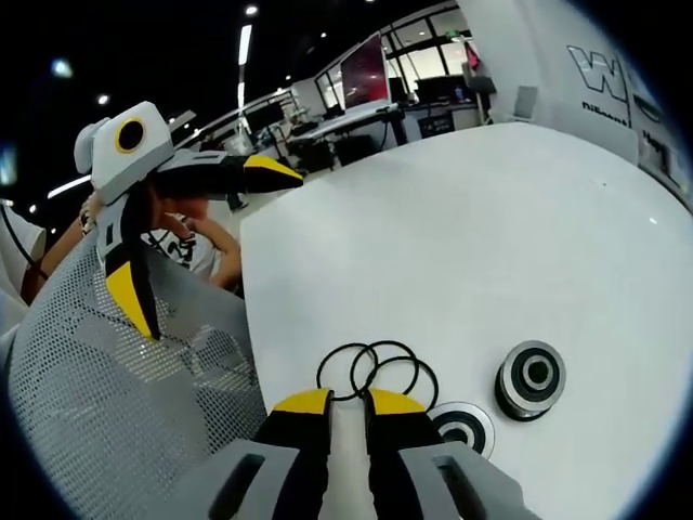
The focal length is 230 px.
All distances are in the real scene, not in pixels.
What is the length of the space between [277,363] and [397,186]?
0.297 meters

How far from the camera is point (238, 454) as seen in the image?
4.5 cm

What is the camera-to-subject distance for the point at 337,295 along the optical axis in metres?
0.198

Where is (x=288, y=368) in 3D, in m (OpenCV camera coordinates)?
(-0.045, 0.068, 0.156)

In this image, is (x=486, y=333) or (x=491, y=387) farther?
(x=486, y=333)

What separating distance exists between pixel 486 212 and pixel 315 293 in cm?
20.7

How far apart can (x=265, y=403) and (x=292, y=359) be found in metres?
0.041

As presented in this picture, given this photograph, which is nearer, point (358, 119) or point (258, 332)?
point (258, 332)

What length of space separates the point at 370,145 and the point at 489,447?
2.425 meters

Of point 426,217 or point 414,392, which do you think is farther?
point 426,217

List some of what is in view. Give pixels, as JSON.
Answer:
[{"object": "rings", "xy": [375, 368]}]

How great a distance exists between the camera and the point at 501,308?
13.7 centimetres

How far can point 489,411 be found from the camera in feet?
0.308

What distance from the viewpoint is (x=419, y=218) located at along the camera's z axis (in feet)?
0.814

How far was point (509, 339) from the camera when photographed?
119 millimetres

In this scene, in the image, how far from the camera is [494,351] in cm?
11.8

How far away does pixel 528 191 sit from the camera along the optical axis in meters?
0.231

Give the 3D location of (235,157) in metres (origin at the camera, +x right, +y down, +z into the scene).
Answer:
(-0.090, -0.095, 0.148)
